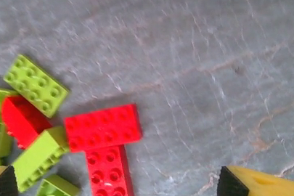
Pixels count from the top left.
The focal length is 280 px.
Is the lime block at <41, 161> inside 9 in of the manipulator's finger tips? Return a boolean.
True
